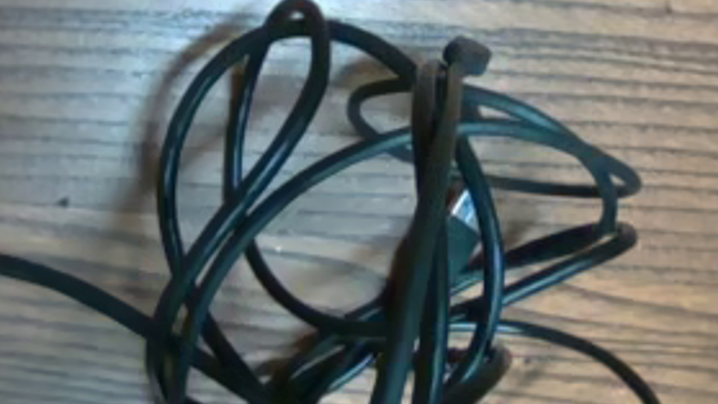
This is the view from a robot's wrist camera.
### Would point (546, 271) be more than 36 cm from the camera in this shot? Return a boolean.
false

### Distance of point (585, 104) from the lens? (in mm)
290 mm

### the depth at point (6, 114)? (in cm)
23.4 cm

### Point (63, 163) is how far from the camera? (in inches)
9.4 in

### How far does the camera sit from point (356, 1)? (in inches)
10.2 in

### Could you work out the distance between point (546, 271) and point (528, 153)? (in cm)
4.1 cm

